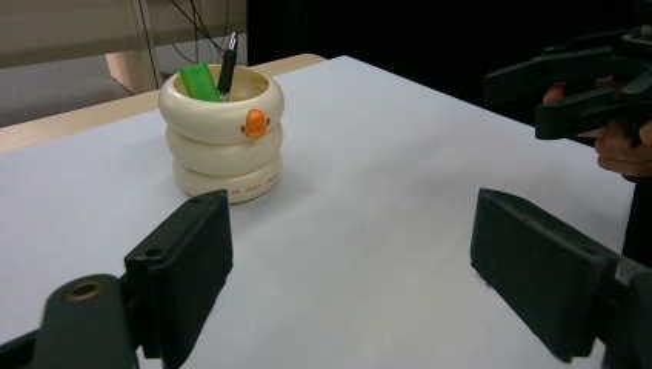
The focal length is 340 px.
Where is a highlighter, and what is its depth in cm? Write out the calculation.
Position in the image: (196, 73)
Endpoints: (186, 90), (211, 80)
Span in pixels = √((211 − 186)² + (90 − 80)²) = 27 px
Real span ≈ 2.3 cm
Depth = focal length × real span ÷ span in pixels = 340 × 2.3 ÷ 27 = 29.0 cm
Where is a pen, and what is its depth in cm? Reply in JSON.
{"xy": [225, 80], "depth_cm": 29.4}
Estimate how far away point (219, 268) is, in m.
0.090
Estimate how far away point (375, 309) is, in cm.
23.9
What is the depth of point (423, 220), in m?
0.319
